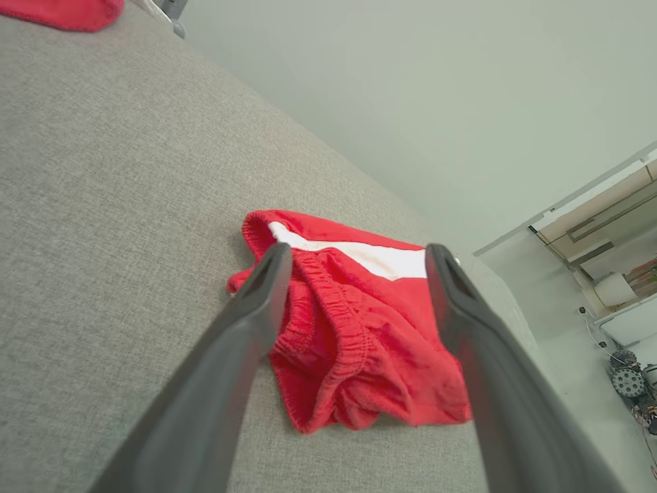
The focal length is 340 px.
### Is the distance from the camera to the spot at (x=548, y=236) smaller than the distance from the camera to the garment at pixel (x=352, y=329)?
Nope.

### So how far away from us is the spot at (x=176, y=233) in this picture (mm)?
192

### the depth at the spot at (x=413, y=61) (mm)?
608

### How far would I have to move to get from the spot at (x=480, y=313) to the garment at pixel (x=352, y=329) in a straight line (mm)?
92

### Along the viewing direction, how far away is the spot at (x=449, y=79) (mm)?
629

